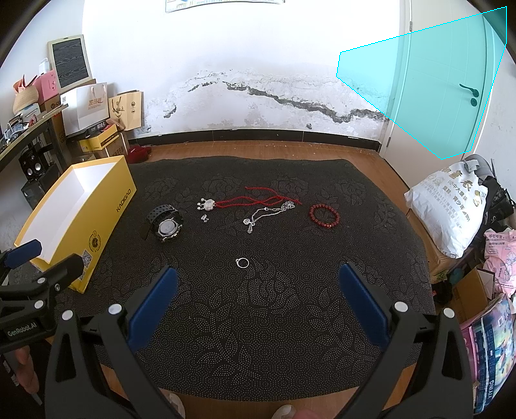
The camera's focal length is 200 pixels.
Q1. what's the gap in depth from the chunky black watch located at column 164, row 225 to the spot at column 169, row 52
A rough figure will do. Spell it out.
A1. Seventy-four centimetres

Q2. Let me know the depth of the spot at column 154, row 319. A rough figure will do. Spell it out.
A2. Eight centimetres

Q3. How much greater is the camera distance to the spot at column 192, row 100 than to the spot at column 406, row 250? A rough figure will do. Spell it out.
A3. One hundred seven centimetres

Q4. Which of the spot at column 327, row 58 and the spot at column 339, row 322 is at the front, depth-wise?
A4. The spot at column 339, row 322

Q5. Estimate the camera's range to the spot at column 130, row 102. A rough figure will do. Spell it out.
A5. One hundred twenty-one centimetres

